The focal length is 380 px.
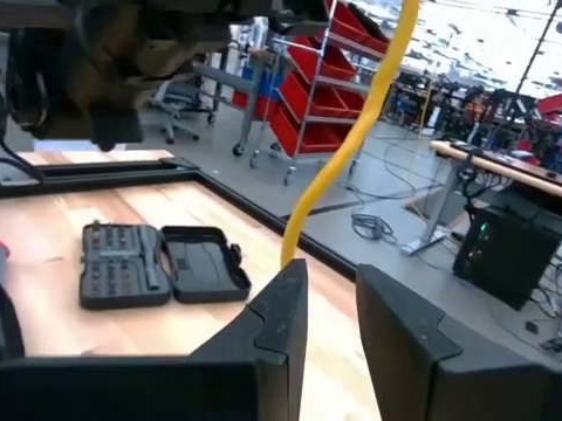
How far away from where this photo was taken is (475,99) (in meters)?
4.35

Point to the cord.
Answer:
[360,137]

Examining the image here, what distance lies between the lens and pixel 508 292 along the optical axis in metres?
2.30

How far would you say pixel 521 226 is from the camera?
2218 millimetres

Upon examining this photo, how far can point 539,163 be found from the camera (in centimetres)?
250.0

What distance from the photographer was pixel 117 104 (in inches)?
9.73

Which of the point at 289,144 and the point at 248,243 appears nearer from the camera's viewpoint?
the point at 248,243

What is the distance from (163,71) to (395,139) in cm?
551.2

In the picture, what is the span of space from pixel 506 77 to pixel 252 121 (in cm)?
287.5

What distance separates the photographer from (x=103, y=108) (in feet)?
0.82

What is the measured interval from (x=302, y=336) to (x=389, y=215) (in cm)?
334.8

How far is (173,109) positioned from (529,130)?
305.5cm

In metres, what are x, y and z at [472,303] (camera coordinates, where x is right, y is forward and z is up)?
(1.139, 2.196, -0.554)

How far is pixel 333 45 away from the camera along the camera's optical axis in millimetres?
3129

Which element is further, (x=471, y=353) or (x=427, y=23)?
(x=427, y=23)

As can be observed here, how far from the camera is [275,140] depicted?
12.260 feet

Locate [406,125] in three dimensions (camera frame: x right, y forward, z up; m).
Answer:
(1.761, 5.233, 1.186)

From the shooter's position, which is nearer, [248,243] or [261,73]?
[248,243]
